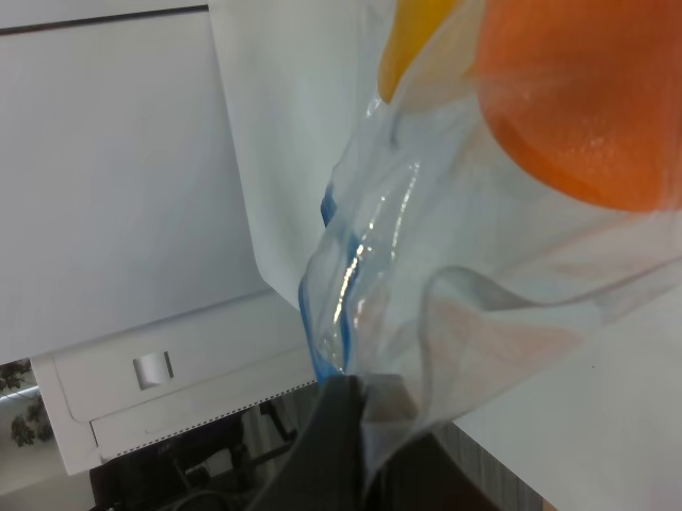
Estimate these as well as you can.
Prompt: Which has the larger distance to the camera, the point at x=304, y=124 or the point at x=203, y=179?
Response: point at x=203, y=179

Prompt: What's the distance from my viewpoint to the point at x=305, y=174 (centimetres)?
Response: 60.9

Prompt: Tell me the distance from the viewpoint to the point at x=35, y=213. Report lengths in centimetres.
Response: 77.7

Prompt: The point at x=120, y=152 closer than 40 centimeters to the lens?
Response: no

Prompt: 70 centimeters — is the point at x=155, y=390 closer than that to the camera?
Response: no

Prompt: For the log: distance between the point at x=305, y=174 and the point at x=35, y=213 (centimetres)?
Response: 37.0

